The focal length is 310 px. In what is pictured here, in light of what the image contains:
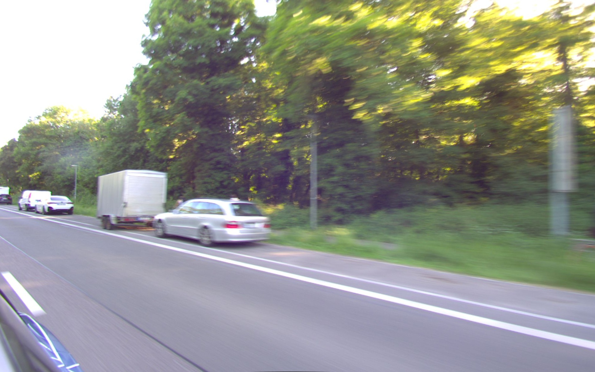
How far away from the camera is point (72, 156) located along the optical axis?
1894 inches

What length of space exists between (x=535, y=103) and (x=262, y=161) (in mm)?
18940

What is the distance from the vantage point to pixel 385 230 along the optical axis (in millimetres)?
12450

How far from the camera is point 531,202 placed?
12.2 metres

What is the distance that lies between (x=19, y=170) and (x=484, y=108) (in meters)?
63.7

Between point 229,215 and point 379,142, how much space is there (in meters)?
9.35

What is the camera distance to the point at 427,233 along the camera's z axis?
11802 millimetres

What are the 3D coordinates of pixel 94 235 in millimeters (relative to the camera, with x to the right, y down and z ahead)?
(-7485, 1835, 11641)

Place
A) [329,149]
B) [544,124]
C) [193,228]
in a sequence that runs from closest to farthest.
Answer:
[193,228], [329,149], [544,124]

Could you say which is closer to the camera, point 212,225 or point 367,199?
point 212,225

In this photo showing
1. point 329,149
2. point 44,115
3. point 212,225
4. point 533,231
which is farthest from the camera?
point 44,115

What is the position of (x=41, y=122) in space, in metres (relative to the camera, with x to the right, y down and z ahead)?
(-40.71, -9.79, 50.04)

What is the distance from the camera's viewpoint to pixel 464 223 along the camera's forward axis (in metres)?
11.5

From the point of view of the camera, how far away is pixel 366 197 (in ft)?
51.1

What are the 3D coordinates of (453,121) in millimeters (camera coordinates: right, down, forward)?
(8848, -3392, 17028)

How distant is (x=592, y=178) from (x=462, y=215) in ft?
15.1

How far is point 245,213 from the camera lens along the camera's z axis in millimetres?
10219

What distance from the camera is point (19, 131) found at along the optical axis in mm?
50737

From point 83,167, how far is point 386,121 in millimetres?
48046

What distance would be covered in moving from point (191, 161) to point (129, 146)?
8650mm

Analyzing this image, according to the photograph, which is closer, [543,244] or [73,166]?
[543,244]

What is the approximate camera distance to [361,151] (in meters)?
13.9
